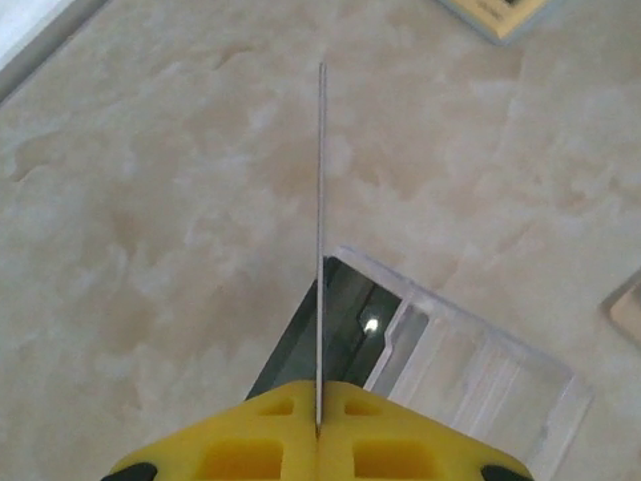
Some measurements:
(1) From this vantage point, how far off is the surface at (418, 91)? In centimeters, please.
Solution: Roughly 29.4 cm
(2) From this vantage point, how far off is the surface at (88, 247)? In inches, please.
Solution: Roughly 12.6 in
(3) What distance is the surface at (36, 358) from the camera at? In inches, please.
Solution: Roughly 12.2 in
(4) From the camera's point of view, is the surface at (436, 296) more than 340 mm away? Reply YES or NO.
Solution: NO
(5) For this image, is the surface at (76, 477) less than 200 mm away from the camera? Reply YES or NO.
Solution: NO
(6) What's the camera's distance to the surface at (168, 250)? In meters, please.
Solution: Roughly 0.307 m
